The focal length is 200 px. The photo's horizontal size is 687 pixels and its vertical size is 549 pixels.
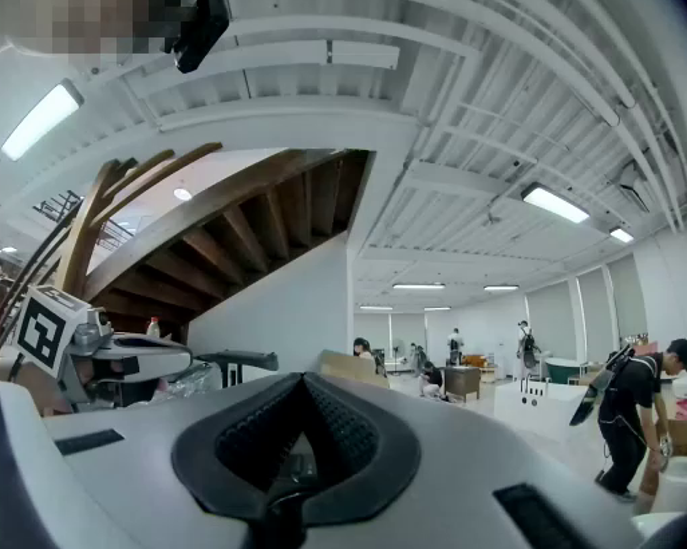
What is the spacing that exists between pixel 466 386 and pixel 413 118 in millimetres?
5046

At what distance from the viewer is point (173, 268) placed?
1.078 meters

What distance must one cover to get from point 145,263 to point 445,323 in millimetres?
6090

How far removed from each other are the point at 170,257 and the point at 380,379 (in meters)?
1.828

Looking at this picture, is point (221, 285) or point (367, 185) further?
point (221, 285)

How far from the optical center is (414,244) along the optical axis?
119.15 inches

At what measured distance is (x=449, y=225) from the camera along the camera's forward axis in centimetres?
246.9

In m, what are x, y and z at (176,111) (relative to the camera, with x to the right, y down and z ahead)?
(-1.022, -1.060, 0.802)

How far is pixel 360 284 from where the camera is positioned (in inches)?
176.47

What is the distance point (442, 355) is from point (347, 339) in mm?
4135

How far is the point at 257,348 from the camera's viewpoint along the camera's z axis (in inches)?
75.28

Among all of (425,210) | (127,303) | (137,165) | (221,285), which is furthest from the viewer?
(425,210)

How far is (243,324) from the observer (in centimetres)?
193.1

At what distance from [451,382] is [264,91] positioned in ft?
19.063

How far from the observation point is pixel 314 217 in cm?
189.7

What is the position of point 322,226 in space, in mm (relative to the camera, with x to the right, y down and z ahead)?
(-219, -501, 2087)

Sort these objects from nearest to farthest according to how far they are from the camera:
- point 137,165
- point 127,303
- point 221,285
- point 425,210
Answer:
point 137,165 → point 127,303 → point 221,285 → point 425,210

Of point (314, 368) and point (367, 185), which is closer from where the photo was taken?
point (367, 185)

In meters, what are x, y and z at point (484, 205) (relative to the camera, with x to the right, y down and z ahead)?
(1.546, -0.730, 1.978)

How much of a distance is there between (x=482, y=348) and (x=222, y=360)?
18.731ft

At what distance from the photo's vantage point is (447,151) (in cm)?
140.2

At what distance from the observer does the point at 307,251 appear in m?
2.177
